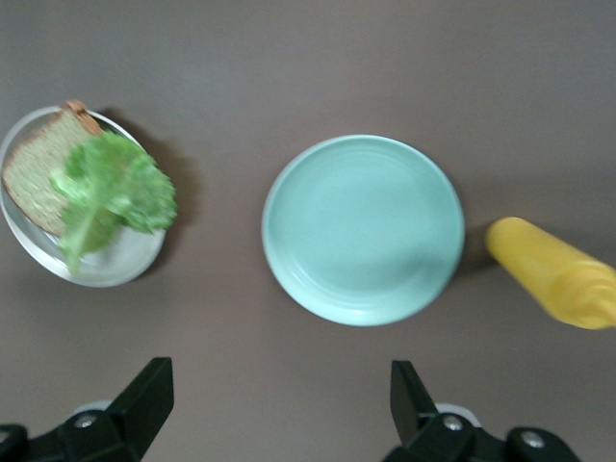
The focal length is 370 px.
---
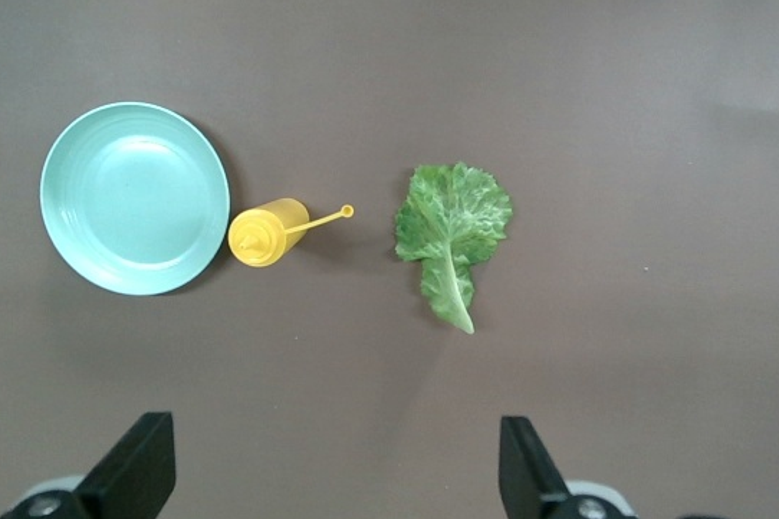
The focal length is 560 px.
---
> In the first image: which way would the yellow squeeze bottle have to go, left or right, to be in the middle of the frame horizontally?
left
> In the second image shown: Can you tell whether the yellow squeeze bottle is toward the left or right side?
left
